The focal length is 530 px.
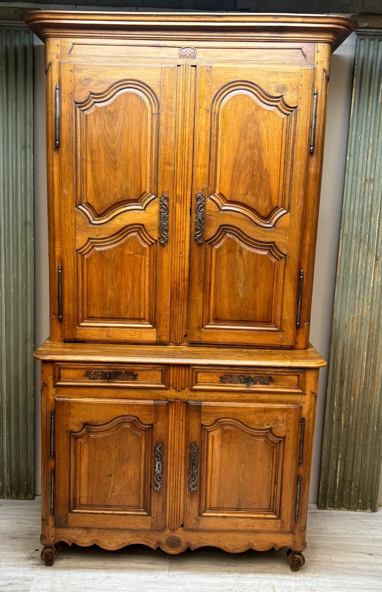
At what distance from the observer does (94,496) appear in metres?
2.44

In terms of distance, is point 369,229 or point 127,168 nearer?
point 127,168

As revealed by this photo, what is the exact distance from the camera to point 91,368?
237cm

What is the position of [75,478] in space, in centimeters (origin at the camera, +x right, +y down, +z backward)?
(-53, 84, -243)

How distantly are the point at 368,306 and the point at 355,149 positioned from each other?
2.80 ft

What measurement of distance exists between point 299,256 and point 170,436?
1008mm

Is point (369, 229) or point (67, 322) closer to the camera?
point (67, 322)

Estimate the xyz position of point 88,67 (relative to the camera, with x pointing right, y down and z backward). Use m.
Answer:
(-0.44, -0.98, -2.28)

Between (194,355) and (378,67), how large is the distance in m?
1.81

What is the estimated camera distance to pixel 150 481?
2438mm

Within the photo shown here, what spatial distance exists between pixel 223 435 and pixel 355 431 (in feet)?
3.27

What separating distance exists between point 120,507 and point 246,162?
1668 mm

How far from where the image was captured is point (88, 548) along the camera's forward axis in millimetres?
2605

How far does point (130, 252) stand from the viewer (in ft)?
7.92

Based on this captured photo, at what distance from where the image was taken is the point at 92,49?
2.28 metres

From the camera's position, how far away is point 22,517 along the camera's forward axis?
2.86 metres

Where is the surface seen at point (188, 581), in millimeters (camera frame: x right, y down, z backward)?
(-12, 1289, -2396)

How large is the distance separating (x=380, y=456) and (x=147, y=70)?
7.84ft

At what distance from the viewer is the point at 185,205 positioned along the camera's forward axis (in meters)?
2.38

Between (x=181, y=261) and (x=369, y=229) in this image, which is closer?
(x=181, y=261)

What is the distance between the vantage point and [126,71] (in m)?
2.28
